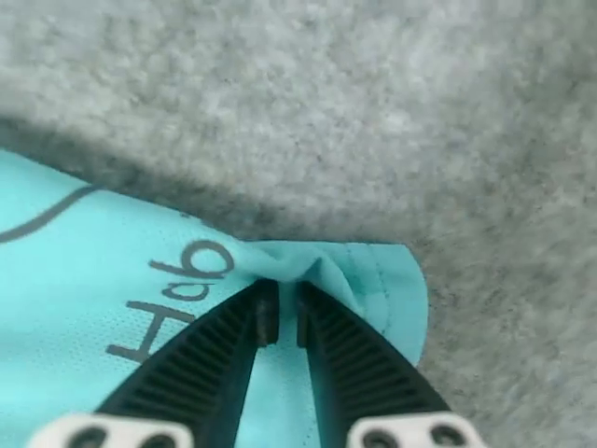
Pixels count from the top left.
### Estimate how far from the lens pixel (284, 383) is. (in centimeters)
12.8 centimeters.

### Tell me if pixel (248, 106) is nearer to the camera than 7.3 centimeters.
No.

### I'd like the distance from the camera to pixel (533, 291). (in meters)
0.126 meters.

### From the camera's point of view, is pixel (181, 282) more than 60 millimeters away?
Yes.

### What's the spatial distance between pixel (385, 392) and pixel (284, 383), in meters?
0.049 meters.

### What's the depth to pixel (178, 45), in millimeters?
102 millimeters.

